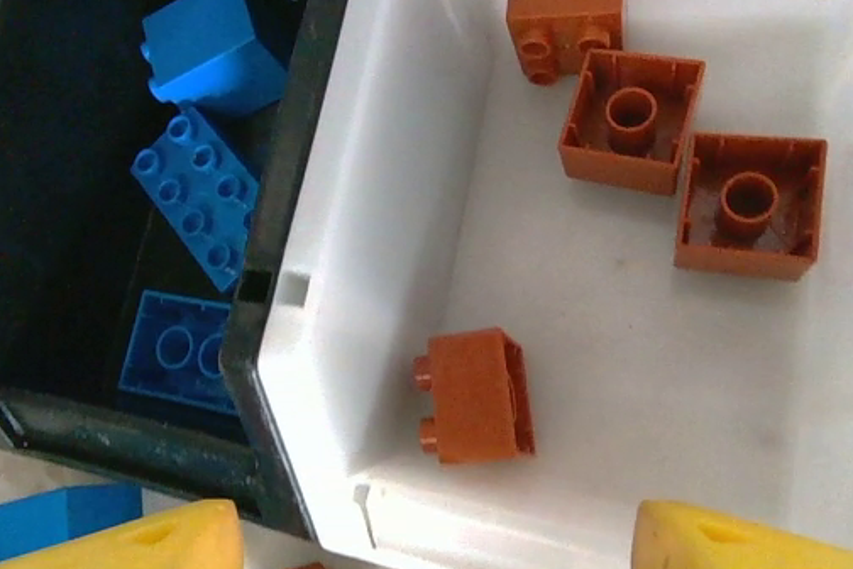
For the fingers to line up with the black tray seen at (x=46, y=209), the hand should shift 121 millimetres left.
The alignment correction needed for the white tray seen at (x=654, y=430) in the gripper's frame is 59 millimetres right and 41 millimetres down.
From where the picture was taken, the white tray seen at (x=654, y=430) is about 178 millimetres away.
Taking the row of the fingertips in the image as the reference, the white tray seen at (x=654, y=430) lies above it.
